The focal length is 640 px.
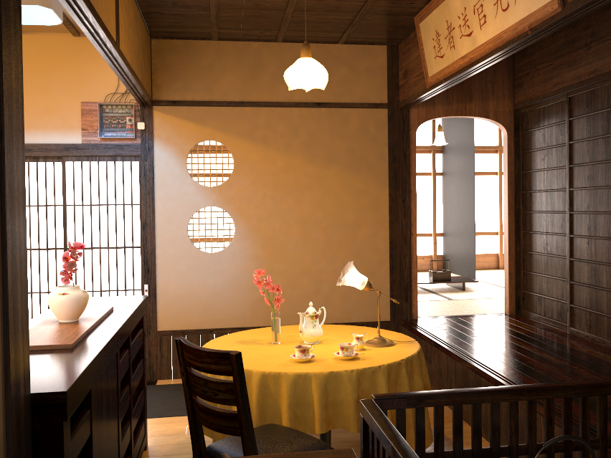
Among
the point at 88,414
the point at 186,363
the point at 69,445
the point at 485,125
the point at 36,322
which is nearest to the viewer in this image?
the point at 69,445

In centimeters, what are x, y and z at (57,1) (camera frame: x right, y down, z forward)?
(-155, -142, 400)

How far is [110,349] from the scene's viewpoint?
2.74 metres

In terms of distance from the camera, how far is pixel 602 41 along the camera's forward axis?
15.3 feet

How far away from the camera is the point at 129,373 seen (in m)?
3.43

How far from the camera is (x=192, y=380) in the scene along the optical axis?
9.01 feet

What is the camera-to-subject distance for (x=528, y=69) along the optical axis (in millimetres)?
5797

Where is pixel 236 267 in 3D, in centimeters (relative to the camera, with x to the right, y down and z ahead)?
(-63, 35, 580)

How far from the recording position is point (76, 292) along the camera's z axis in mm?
3064

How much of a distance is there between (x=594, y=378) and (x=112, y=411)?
283 centimetres

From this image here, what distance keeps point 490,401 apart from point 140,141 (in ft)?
14.4

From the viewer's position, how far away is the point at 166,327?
5.74 meters

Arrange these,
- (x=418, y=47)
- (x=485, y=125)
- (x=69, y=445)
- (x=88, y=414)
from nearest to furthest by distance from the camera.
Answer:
(x=69, y=445) < (x=88, y=414) < (x=418, y=47) < (x=485, y=125)

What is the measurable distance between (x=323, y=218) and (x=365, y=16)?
1.84m

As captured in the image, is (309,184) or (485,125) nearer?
(309,184)

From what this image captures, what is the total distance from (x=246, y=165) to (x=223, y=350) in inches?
134

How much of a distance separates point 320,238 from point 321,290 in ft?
1.60

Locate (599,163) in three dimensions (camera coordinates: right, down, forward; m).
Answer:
(2.23, -0.50, 4.76)

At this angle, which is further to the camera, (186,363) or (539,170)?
(539,170)

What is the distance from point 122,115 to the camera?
5.61m

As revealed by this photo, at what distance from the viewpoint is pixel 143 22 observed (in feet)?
16.9

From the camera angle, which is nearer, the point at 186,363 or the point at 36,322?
the point at 186,363

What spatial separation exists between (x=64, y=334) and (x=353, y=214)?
139 inches
